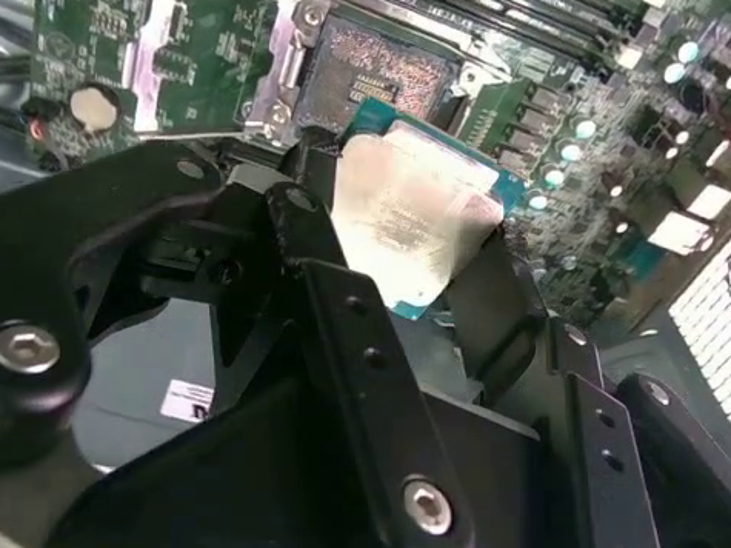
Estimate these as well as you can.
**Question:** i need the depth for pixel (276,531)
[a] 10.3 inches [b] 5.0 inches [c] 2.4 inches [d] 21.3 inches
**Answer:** [c] 2.4 inches

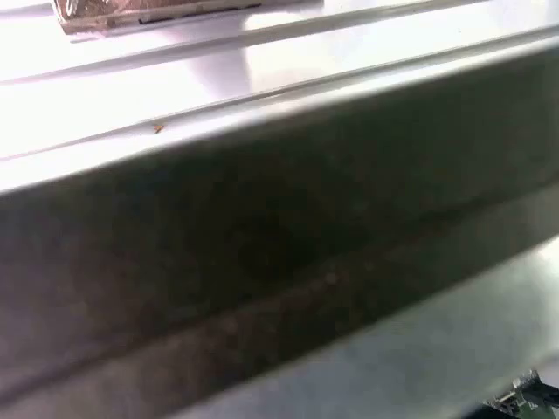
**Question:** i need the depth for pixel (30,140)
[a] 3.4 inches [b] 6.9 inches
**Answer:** [b] 6.9 inches

